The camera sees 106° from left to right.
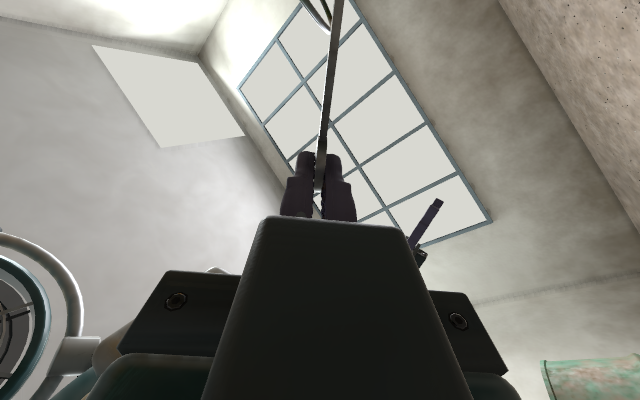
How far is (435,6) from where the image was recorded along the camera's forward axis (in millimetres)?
2133

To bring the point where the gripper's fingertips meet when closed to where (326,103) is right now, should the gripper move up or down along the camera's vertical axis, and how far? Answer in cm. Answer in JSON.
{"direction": "up", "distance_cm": 2.6}

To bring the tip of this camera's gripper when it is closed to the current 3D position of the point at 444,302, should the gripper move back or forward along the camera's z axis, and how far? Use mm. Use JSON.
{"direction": "back", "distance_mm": 103}

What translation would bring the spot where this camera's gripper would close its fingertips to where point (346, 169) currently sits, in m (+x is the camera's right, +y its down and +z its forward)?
(0.330, -0.354, 2.834)

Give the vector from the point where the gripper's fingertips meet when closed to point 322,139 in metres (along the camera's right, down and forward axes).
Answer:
(0.003, -0.009, -0.030)

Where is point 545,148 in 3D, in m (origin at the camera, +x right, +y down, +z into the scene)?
(1.974, -0.451, 2.114)

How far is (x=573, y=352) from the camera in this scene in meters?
1.864

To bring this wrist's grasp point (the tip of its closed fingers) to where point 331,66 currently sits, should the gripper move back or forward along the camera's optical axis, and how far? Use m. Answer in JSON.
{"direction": "back", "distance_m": 0.047}

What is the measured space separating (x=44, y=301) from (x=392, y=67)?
108.56 inches

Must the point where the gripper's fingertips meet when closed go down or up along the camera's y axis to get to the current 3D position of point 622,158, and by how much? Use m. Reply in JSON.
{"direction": "up", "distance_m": 0.248}

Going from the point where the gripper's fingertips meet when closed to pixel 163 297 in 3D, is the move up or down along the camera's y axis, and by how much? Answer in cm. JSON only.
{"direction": "down", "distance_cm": 4.7}

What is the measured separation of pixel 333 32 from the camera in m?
0.113

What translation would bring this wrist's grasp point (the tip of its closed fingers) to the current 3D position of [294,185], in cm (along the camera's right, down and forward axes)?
(-1.2, 1.8, -4.4)

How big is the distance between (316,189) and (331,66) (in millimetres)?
66

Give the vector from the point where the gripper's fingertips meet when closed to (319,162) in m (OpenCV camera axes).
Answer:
(0.001, 0.004, -0.033)

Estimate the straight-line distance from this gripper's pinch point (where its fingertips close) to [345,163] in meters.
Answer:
2.864

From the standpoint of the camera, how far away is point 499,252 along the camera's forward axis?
2547 mm

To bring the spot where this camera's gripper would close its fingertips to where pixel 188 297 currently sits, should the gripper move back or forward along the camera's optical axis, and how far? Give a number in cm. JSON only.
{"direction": "back", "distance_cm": 11.0}

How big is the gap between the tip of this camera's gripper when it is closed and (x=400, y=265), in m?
0.130
